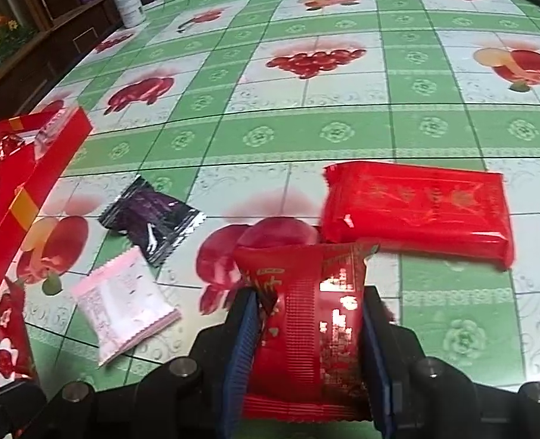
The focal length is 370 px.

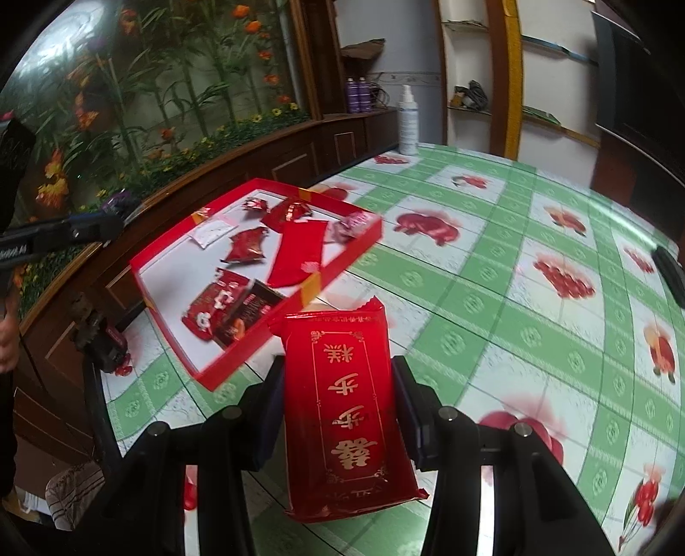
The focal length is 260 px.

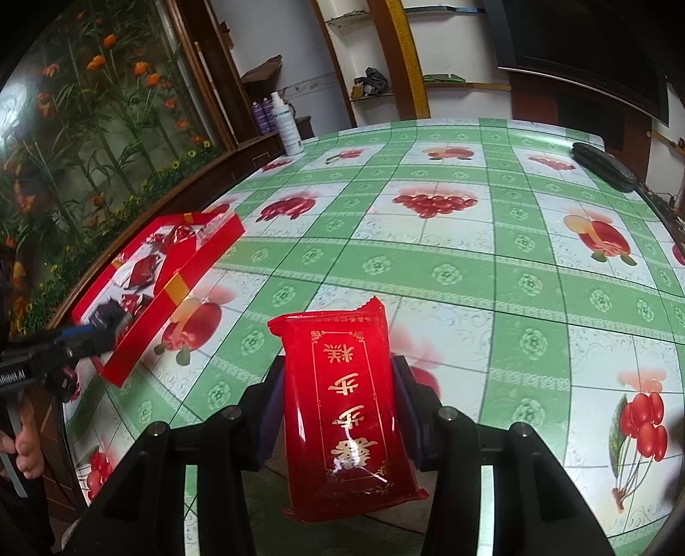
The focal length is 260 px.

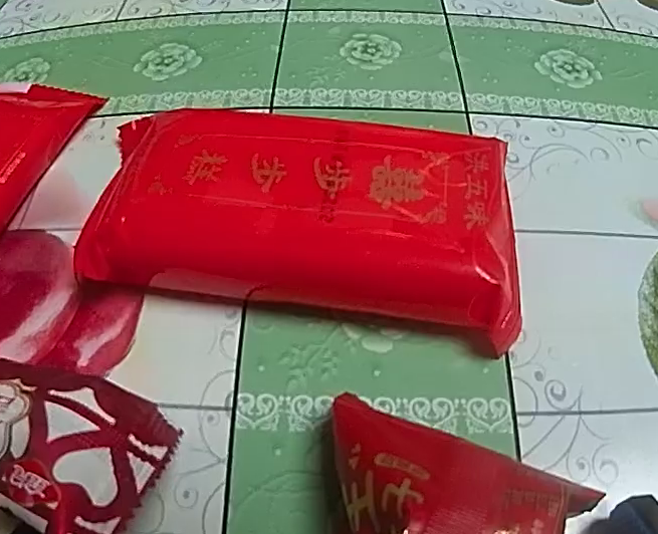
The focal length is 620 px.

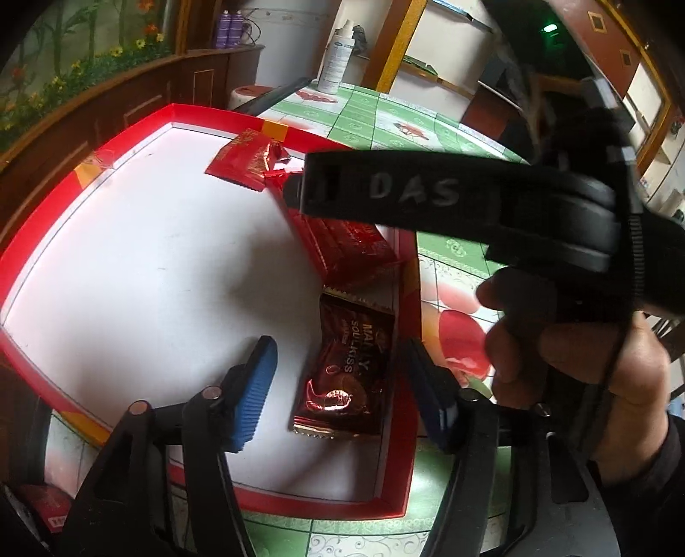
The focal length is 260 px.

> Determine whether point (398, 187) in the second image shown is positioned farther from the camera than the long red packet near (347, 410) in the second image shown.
yes
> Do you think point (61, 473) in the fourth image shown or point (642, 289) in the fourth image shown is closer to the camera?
point (61, 473) in the fourth image shown
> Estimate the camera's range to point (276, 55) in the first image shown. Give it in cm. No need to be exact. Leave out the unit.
35
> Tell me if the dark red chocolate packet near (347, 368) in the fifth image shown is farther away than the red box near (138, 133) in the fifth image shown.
no
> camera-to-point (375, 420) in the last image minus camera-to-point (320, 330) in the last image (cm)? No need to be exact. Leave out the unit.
-2
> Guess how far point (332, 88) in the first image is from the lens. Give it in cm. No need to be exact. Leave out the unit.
29
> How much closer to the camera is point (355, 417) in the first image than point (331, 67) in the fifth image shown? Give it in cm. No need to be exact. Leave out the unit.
30
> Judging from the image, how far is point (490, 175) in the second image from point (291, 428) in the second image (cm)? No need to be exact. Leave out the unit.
57
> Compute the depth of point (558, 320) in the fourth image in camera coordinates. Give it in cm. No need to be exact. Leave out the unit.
14
